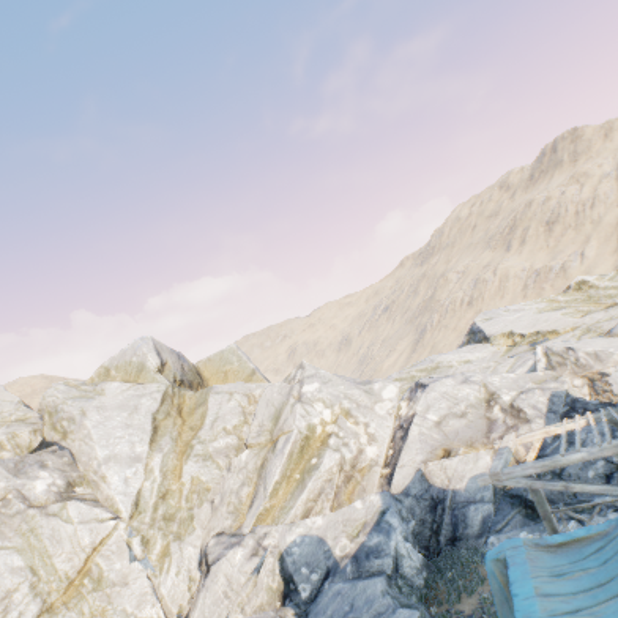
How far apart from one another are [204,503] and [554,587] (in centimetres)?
1766

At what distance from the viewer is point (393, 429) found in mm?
19904

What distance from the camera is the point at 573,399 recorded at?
18.0 metres

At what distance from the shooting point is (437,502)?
16693mm

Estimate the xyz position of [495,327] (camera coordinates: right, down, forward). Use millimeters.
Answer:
(10373, 1289, 29482)

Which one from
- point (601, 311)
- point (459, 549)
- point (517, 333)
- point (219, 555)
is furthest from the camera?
point (517, 333)

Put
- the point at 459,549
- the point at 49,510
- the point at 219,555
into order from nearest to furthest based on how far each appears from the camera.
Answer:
the point at 459,549 → the point at 219,555 → the point at 49,510

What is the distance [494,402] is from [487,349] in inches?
379

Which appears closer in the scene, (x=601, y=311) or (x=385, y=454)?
(x=385, y=454)

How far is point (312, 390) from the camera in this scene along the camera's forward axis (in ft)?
69.6

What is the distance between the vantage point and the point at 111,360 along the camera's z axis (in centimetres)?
2716

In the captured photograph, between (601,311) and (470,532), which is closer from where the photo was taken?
(470,532)

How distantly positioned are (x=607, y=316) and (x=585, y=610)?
904 inches

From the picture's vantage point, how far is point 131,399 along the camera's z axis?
2417 cm

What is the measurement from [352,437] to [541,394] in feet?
22.6

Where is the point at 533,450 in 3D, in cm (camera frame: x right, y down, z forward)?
(566, 369, 1303)

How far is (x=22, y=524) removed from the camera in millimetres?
19354

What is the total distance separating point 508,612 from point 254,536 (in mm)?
12541

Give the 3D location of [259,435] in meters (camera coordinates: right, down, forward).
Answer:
(-2.22, 5.68, 21.46)

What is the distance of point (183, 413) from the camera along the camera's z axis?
82.6 feet

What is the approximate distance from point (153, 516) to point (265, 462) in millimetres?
5447

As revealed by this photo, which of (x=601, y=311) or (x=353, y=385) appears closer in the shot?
(x=353, y=385)

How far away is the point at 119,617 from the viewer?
17547mm
